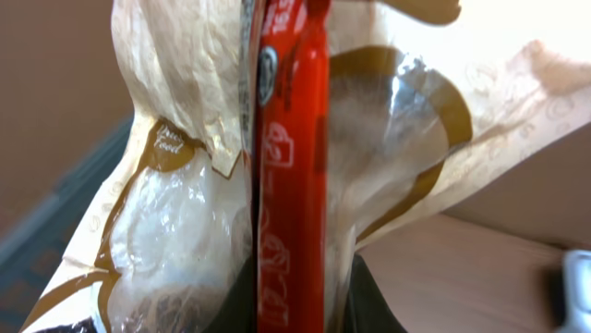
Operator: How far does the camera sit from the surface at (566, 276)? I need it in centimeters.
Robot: 48.1 cm
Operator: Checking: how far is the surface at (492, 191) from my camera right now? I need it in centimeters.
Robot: 52.0 cm
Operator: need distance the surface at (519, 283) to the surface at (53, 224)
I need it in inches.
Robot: 27.2 in
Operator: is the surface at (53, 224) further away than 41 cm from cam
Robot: no
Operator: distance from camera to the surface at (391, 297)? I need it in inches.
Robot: 20.0 in
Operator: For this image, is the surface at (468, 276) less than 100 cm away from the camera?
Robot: yes
